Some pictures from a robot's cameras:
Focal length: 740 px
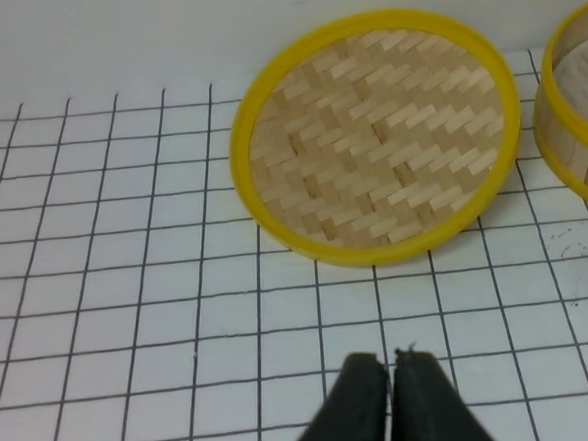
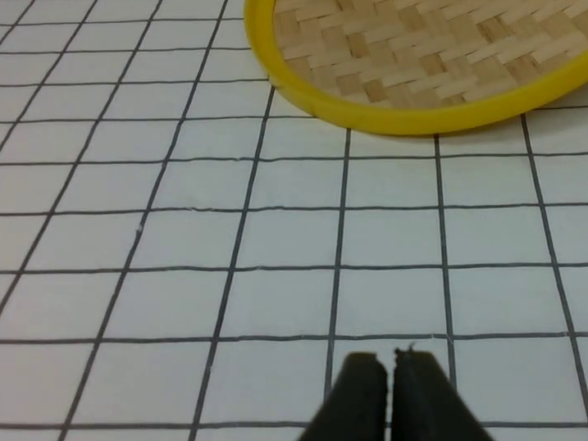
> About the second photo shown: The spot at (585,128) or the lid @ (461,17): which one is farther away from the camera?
lid @ (461,17)
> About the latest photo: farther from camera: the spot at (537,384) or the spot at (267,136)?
spot at (267,136)
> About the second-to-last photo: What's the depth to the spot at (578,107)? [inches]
25.1
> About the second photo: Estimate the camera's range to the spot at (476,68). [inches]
15.9
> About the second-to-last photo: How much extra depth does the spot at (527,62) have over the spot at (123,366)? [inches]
7.1
